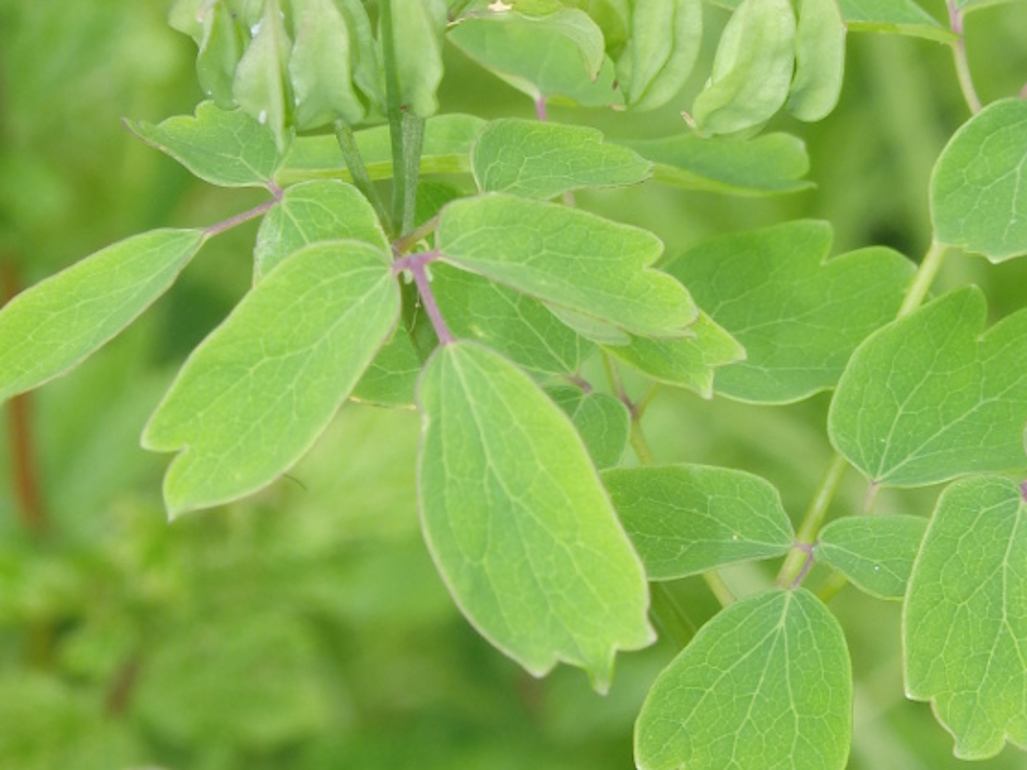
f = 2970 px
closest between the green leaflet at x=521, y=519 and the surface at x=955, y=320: The green leaflet at x=521, y=519.
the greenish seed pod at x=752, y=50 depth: 7.4 inches.
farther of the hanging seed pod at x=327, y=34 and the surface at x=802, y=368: The surface at x=802, y=368.
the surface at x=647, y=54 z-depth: 7.5 inches.
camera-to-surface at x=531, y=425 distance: 7.0 inches.
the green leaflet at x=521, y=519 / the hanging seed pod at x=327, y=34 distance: 1.2 inches.
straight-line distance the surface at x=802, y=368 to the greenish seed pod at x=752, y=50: 1.2 inches.
